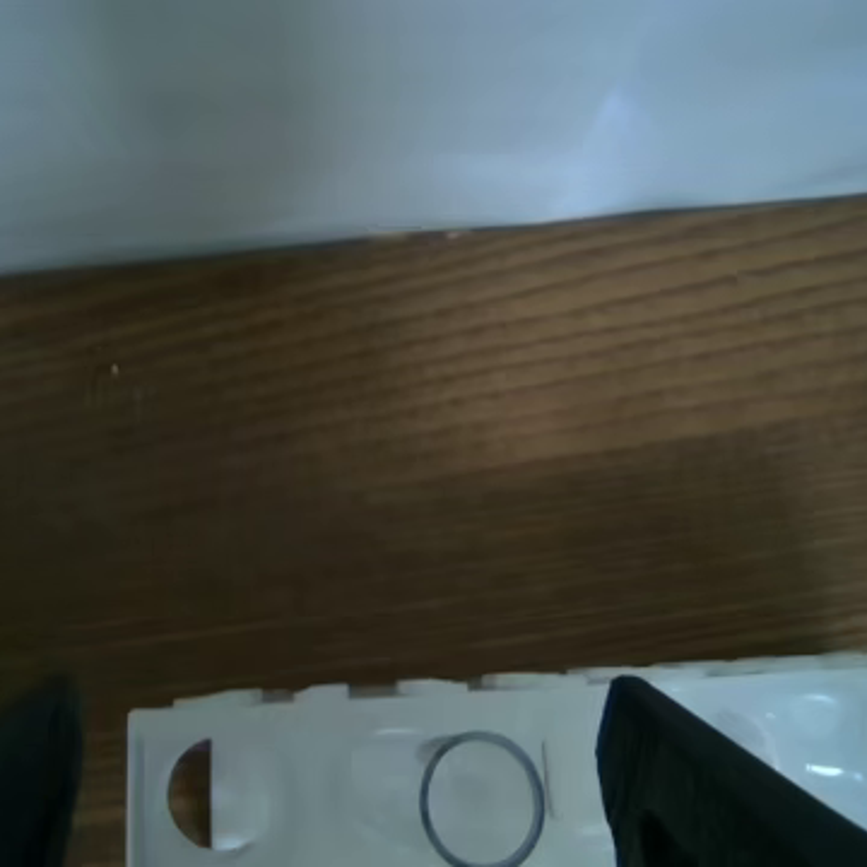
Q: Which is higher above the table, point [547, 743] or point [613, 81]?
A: Point [547, 743].
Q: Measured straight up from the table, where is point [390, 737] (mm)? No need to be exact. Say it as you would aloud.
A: Eighty-six millimetres.
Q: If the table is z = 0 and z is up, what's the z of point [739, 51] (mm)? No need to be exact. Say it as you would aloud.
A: Sixty-nine millimetres.
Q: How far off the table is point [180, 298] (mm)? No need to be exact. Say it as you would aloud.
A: Zero millimetres.
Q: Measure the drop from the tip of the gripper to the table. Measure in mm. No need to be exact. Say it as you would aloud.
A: One hundred twenty-six millimetres.
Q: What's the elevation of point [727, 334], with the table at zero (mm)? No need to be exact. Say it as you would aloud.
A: Zero millimetres.
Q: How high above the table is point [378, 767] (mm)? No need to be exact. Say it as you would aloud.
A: Eighty-six millimetres.
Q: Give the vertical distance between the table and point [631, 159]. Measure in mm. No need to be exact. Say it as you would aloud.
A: Thirty millimetres.
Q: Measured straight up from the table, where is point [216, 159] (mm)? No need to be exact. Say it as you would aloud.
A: Forty-five millimetres.
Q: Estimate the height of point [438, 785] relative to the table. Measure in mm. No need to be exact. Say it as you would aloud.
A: Eighty-six millimetres.
